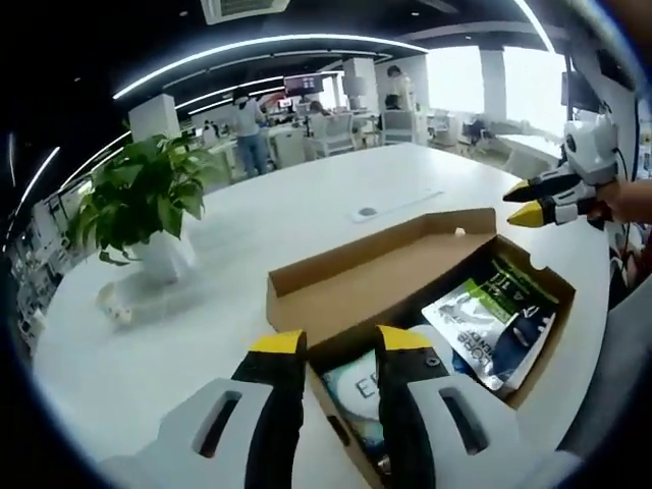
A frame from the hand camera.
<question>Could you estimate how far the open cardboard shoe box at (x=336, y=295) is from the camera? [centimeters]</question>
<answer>25cm</answer>
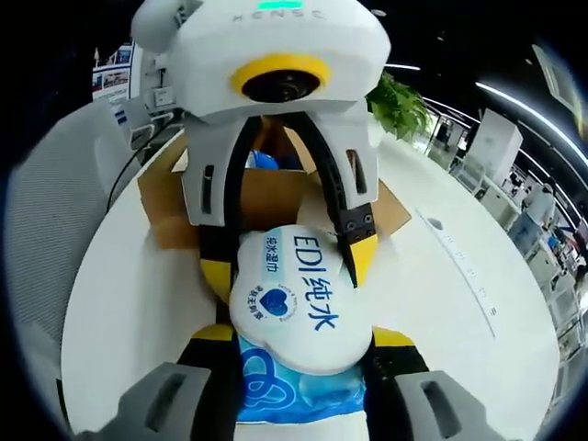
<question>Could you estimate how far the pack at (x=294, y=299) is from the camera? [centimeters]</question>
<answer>9cm</answer>
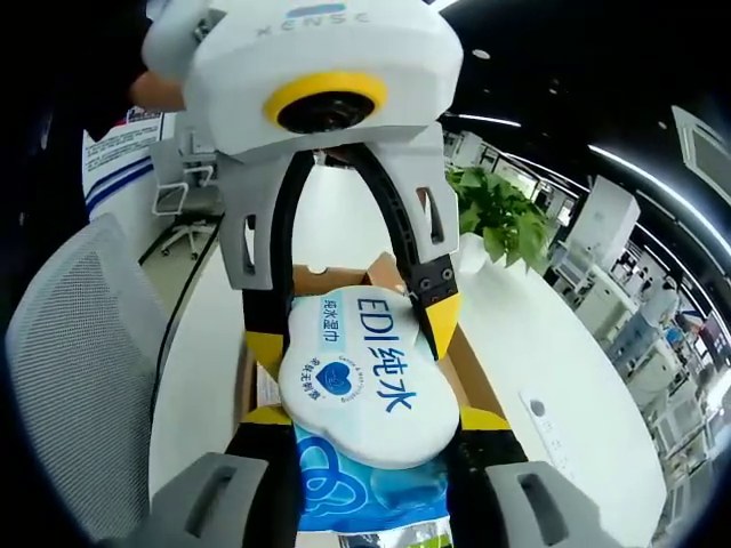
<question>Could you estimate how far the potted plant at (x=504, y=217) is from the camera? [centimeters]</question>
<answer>51cm</answer>
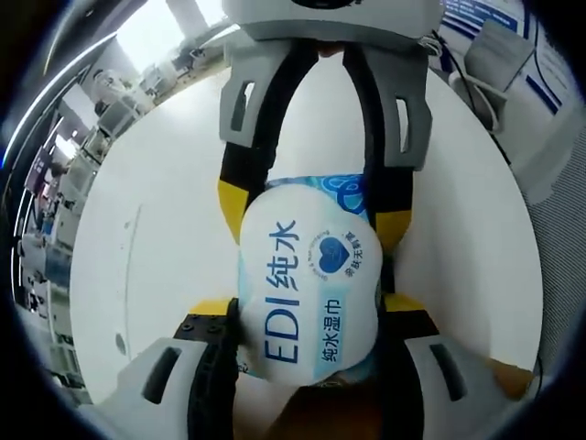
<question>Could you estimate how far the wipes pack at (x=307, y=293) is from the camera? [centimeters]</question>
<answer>8cm</answer>
